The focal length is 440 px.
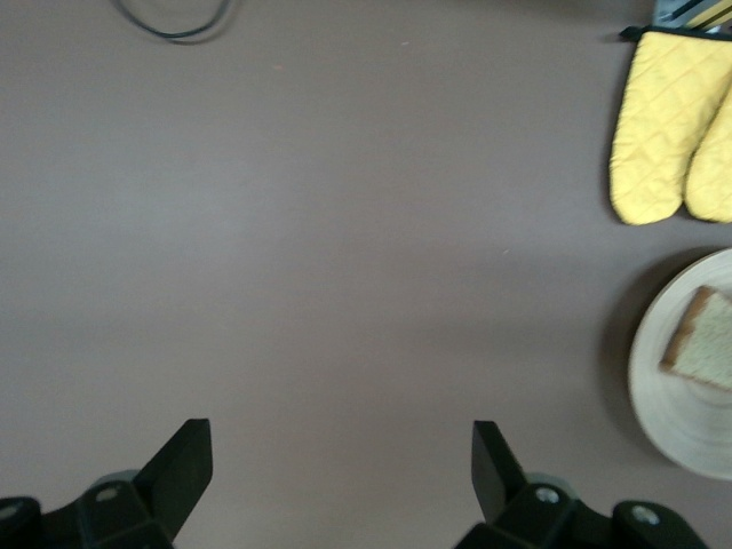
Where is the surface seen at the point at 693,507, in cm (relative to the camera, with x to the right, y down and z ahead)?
(44.9, 31.6, 61.0)

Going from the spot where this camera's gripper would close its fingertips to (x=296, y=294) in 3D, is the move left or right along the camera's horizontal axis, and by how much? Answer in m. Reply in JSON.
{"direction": "left", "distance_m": 0.081}

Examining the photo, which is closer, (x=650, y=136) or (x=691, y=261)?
(x=650, y=136)

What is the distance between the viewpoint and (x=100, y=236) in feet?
1.768

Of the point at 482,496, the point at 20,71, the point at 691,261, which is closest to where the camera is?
the point at 482,496

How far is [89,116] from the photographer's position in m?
0.524

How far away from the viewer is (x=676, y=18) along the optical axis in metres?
0.523

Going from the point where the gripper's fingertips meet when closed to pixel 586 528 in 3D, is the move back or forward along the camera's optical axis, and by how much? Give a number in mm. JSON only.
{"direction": "back", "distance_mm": 65}

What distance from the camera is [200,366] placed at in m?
0.559

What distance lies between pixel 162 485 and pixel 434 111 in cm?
51.4

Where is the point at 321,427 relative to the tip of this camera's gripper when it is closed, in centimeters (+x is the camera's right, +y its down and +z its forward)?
(-5.2, 12.9, 41.0)

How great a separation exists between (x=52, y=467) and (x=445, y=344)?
53.0 cm

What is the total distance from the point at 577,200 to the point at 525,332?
0.588 ft

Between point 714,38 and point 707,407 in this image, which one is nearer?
point 714,38

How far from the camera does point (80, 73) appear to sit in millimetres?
519

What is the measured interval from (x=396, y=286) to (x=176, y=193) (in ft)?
0.957

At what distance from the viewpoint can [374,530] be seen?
0.592 m

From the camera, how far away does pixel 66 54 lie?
1.694ft

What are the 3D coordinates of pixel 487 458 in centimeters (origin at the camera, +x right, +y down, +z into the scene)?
(3.4, 5.2, 12.8)

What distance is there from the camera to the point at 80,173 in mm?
530

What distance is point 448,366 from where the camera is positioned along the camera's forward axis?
1.879 ft

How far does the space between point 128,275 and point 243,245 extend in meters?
0.147

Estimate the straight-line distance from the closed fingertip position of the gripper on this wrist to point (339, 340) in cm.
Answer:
40.0

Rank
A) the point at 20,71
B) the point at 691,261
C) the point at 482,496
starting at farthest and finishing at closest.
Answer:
1. the point at 691,261
2. the point at 20,71
3. the point at 482,496

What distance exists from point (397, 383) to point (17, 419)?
484 millimetres

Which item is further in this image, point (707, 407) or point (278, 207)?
point (707, 407)

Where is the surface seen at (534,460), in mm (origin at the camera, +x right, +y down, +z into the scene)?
(222, 243, 592)
